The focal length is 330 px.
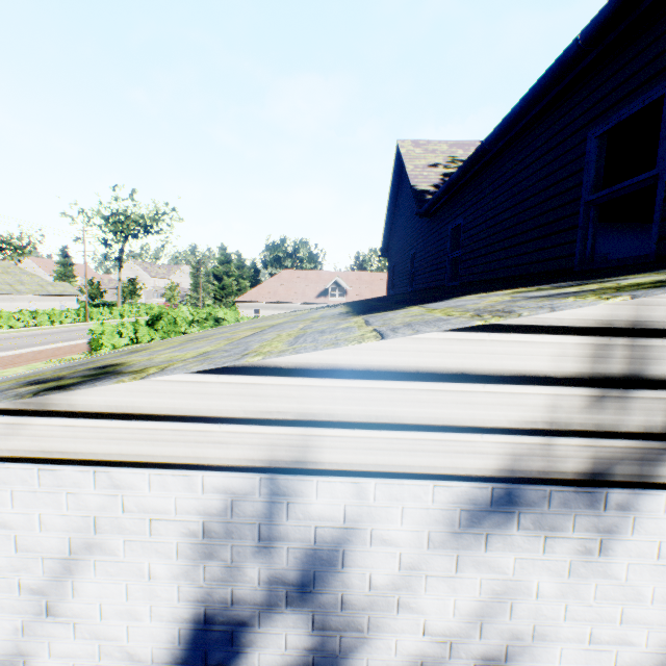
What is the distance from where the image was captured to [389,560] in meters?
1.11

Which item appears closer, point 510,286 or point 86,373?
point 86,373

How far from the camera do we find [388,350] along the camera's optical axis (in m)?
1.04

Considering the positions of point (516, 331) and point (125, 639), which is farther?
point (125, 639)

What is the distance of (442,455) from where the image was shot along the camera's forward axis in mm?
1066

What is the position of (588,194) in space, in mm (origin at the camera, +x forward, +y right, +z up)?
(3830, 2938, 1598)

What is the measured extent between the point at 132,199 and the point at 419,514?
6479 cm

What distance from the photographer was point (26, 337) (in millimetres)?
28391

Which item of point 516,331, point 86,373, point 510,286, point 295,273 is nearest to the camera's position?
point 516,331

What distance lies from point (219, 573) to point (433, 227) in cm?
1074

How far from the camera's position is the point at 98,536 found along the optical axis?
1124 millimetres

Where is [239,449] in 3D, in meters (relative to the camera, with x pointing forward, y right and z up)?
(1.08, -0.30, -0.38)

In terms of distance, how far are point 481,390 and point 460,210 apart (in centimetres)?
809

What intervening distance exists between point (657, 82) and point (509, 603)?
14.4 feet

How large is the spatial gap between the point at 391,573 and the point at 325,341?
807 mm

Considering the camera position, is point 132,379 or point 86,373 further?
point 86,373

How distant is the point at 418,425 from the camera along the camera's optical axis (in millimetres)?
1058

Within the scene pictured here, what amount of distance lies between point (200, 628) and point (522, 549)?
1126mm

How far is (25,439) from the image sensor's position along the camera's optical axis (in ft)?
3.59

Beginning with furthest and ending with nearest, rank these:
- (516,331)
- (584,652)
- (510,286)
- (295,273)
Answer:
(295,273)
(510,286)
(584,652)
(516,331)

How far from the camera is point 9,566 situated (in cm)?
114

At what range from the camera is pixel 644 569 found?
109 cm

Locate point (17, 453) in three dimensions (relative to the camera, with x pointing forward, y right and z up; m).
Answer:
(1.10, -1.04, -0.40)
